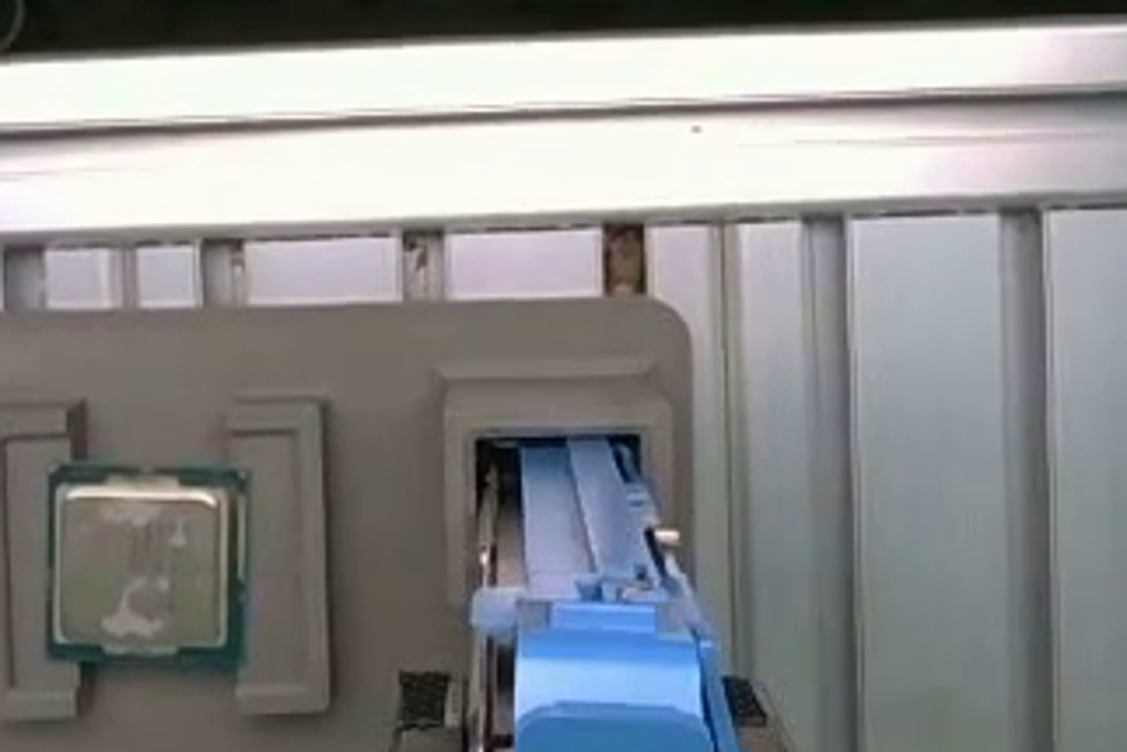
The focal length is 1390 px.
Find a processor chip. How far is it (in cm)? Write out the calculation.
Position in the image: (145, 564)
Endpoints: (145, 473), (145, 659)
Span in the image = 659 - 473 = 186 px
Real span: about 3.5 cm
Depth = focal length * real span / span in the image = 1390 * 3.5 / 186 = 26.2 cm
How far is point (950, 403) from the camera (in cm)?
27.8
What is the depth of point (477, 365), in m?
0.27
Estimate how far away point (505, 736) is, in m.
0.13
